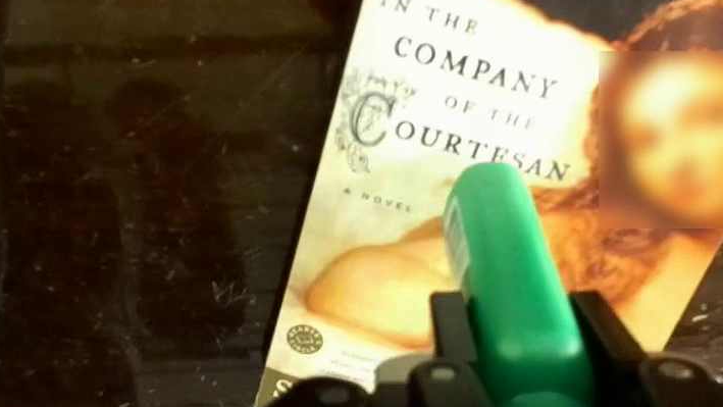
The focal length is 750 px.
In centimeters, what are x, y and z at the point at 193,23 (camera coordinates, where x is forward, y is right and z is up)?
(22.9, -5.0, 5.3)

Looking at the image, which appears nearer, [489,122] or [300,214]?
[489,122]

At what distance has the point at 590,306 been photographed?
156 millimetres

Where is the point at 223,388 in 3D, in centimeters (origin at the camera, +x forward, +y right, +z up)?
(30.0, -5.6, -7.5)

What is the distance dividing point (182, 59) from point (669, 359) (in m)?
0.167

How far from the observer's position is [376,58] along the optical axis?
0.210 metres

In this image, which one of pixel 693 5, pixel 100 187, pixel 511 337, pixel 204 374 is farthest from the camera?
pixel 204 374

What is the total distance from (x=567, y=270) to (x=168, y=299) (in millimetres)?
144

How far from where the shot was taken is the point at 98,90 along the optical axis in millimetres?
239

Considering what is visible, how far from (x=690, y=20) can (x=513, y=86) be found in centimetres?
4.9

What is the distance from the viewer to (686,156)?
21.8cm

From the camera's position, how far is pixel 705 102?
0.690 feet

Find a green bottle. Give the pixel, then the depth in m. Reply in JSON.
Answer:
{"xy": [508, 245], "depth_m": 0.163}

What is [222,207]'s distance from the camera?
25.9 cm

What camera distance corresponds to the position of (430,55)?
0.681 ft

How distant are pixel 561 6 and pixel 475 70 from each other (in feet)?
0.091

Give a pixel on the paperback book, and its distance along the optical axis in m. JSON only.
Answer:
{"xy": [481, 83], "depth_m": 0.211}

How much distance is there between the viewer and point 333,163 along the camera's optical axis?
0.226 metres

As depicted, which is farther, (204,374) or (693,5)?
(204,374)
